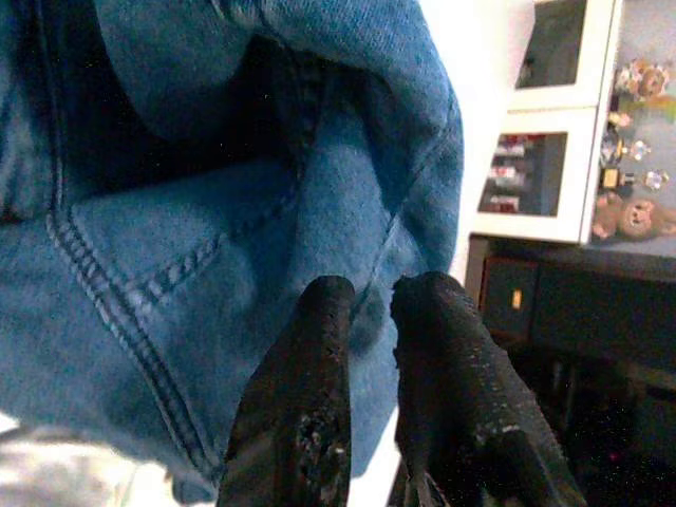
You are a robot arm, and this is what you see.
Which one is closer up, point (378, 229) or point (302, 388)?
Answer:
Point (302, 388).
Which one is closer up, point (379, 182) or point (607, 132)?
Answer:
Point (379, 182).
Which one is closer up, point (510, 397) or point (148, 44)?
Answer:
Point (510, 397).
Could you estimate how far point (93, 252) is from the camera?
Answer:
About 5.0 inches.
